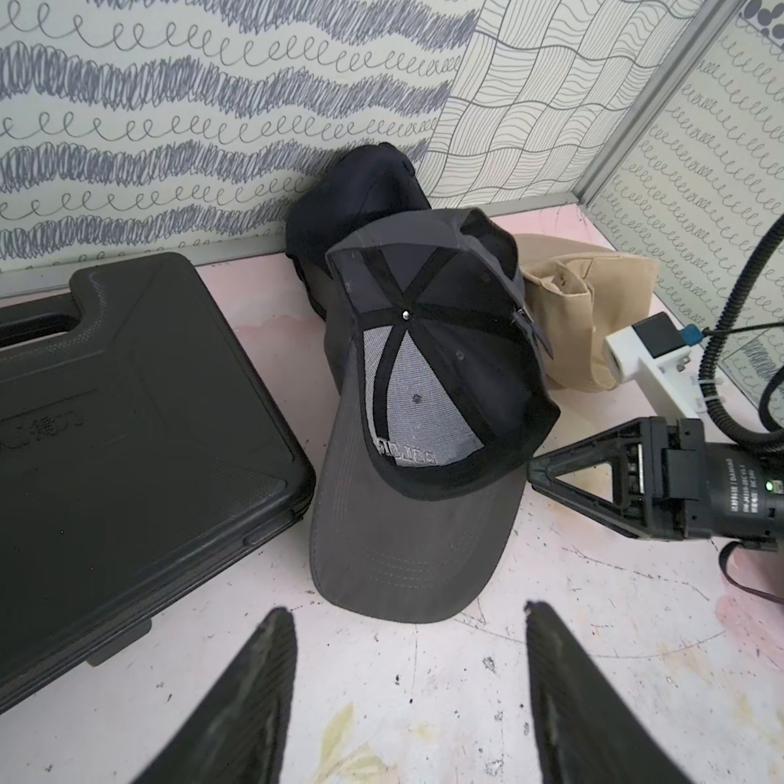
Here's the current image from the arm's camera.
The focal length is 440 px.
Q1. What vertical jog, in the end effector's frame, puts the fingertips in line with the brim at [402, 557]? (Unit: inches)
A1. 5.5in down

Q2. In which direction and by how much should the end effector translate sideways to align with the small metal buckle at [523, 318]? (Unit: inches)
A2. 3.1in to the right

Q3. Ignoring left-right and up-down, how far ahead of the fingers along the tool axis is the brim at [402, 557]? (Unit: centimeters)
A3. 14.8cm

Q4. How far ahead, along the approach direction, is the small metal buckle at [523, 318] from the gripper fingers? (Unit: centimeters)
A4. 22.8cm

